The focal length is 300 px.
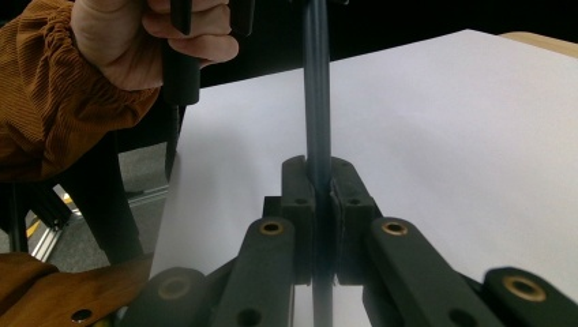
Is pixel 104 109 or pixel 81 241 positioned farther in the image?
pixel 81 241

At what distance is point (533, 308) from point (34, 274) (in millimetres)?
401

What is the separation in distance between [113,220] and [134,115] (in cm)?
23.5

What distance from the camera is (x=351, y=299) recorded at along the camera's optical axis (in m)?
0.175

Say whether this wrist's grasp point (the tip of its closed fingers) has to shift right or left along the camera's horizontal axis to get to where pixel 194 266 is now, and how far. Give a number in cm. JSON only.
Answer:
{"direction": "left", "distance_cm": 7.6}

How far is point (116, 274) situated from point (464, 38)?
1.954 ft

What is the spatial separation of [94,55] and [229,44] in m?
0.102

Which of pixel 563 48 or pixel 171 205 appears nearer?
pixel 171 205

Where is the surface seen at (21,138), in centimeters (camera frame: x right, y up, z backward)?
(-24.5, 2.2, -26.9)

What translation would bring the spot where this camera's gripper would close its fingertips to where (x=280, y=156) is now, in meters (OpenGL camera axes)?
(-0.017, 0.013, -0.191)

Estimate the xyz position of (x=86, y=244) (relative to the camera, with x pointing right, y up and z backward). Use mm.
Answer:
(-841, -343, -1224)

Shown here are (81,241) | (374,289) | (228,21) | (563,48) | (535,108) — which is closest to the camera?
(374,289)

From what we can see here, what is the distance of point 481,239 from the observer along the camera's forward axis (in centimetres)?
19.2

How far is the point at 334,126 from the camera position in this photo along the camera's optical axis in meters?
0.332

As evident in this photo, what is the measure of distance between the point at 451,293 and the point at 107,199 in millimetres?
473

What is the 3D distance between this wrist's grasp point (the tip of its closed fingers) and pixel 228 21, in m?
0.147

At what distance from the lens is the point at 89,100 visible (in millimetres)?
258

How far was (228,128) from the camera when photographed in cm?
36.8

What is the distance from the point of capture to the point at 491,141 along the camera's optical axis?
267 mm

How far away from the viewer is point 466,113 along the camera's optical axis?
308 mm

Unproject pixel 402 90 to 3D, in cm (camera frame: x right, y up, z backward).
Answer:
(14.4, 9.0, -37.2)

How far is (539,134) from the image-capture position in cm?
26.3

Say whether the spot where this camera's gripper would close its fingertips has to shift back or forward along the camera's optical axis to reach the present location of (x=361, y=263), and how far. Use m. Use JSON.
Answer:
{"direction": "back", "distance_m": 0.035}

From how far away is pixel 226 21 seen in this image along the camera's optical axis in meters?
0.203

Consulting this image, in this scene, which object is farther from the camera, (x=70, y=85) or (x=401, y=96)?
(x=401, y=96)

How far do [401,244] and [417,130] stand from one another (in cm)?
26.5

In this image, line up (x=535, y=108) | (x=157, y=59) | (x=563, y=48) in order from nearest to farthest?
1. (x=157, y=59)
2. (x=535, y=108)
3. (x=563, y=48)
